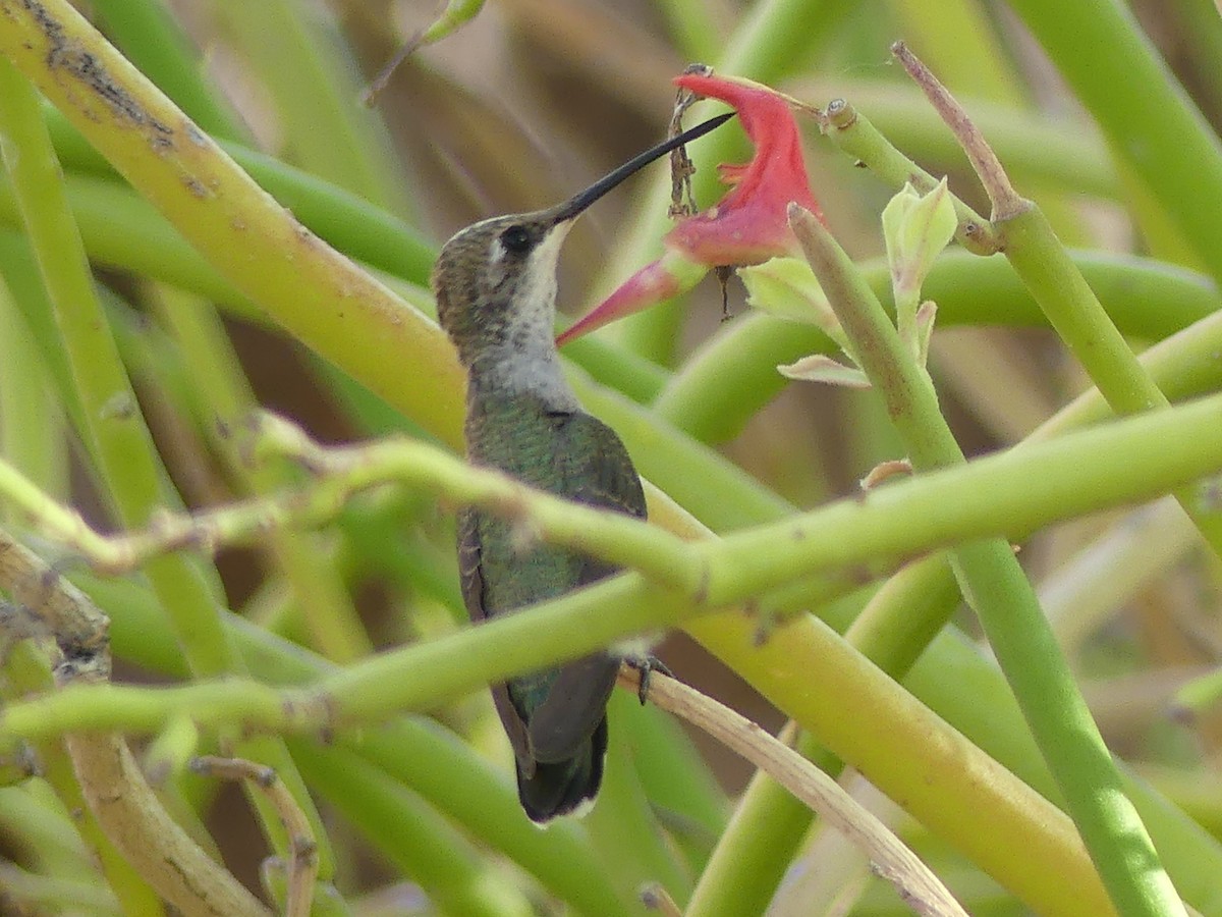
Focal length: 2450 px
> Does the hummingbird or the pink flower sit farther from the camera?
The hummingbird
> How far does the pink flower extend at its longest in millimetres? A rough figure will do. Spell it out.
Twenty-eight millimetres
> I'm curious how wide the hummingbird is. (Unit: millimetres) A rough figure will do. Spell it out.
Twenty millimetres
> Teleop here, how wide is the pink flower so I can set the jaws in millimetres? A rough figure will do. Spell it out.
Eighteen millimetres
> Straight-line distance, the hummingbird at x=545, y=460 to the pink flower at x=734, y=213 in millimetres? A rough figure will do. Spell it out.
One hundred one millimetres
